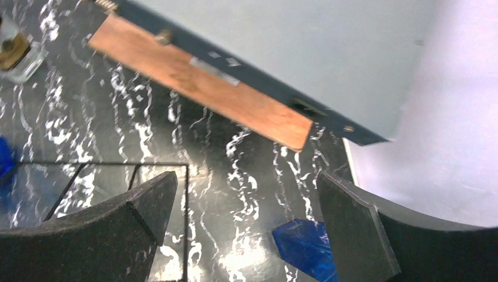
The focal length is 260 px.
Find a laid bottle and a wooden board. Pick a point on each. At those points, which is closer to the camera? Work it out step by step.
Laid bottle: at (23, 54), depth ≈ 39.0 cm
Wooden board: at (120, 39), depth ≈ 46.5 cm
Compare the depths: 39.0 < 46.5
Answer: laid bottle
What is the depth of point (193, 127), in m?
0.474
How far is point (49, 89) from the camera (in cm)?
43.0
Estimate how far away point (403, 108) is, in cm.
21.2
